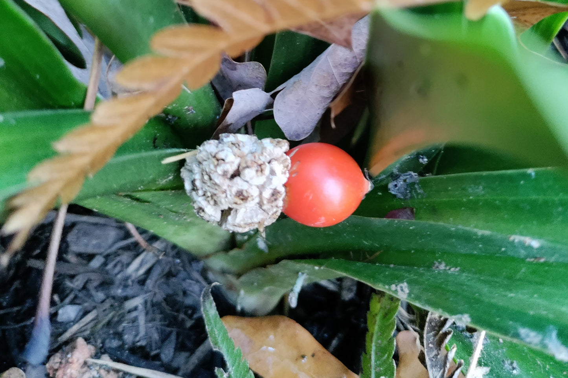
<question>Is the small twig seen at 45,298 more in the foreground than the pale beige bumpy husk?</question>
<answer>No.</answer>
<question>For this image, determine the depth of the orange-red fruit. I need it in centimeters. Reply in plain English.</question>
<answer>The distance from the camera to the orange-red fruit is 7.7cm.</answer>
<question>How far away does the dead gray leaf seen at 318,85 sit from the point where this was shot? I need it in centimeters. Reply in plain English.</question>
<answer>Relative to the camera, the dead gray leaf seen at 318,85 sits at a depth of 8.4cm.</answer>
